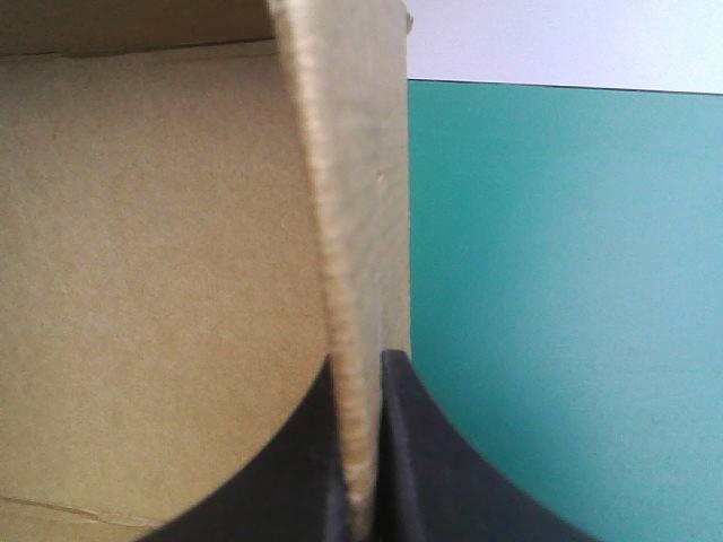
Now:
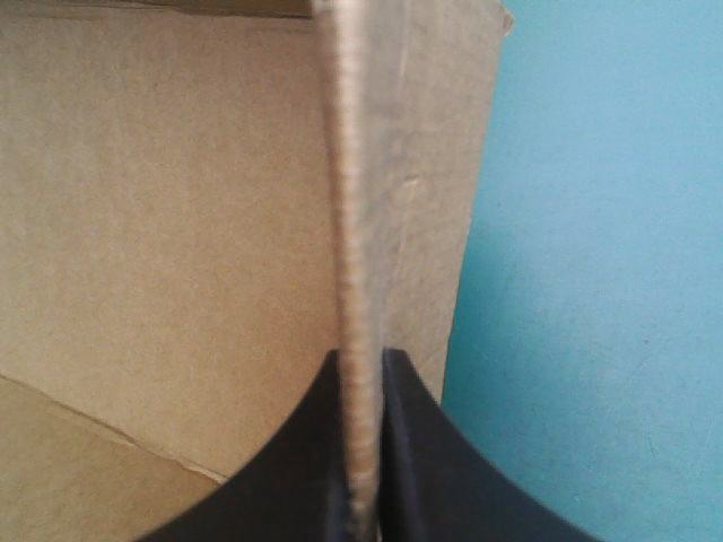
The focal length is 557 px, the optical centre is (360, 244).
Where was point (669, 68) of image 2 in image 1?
[599, 268]
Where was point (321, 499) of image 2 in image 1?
on the gripper
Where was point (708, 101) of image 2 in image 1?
[632, 298]
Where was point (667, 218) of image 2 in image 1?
[594, 401]
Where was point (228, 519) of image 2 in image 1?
on the gripper
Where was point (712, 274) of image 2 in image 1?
[634, 458]
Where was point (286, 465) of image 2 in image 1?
on the gripper
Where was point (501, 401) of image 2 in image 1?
out of view
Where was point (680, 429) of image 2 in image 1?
out of view
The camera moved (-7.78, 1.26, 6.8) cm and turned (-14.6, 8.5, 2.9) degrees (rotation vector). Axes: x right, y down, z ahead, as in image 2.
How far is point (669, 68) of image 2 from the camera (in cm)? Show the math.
Same point in image 1: (599, 268)
Lens distortion: small
Corrected for the turn = (599, 268) rotated by (14.6, -8.5, -2.9) degrees = (508, 117)
Shift in x = 508 − 669 = -161 px
Pixels from centre = 508 − 360 = 148 px
Depth = (focal length × move right − pixels from centre × move ahead) / shift = (557 × (-7.78) − 148 × 6.8) / (-161) = (-4333.46 − 1006.4) / (-161) = -5339.86 / (-161) = 33.2 cm
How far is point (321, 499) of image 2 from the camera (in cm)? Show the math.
Same point in image 1: it moves with the camera, so can't triangulate
Depth by eye ≈ 6.7 cm
